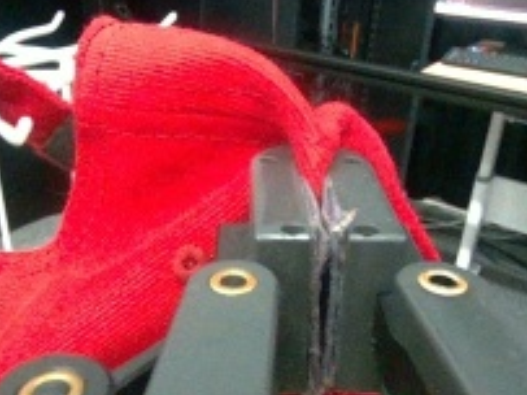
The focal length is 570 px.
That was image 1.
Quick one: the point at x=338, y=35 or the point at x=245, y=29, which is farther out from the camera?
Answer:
the point at x=338, y=35
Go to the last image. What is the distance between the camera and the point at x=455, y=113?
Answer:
7.0 ft
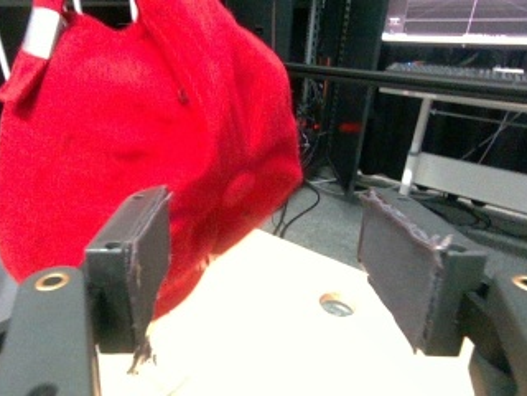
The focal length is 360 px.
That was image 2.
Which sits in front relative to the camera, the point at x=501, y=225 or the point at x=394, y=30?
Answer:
the point at x=394, y=30
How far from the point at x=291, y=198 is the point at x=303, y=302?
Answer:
5.1 ft
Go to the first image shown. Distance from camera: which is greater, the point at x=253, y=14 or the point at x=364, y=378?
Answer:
the point at x=253, y=14
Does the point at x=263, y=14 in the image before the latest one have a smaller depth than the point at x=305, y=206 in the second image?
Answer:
yes
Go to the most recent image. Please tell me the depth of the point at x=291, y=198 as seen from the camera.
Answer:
6.7 ft
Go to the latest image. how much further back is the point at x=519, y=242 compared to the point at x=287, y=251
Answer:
3.8 ft
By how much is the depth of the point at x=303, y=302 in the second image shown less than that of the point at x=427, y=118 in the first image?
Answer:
5.6 ft
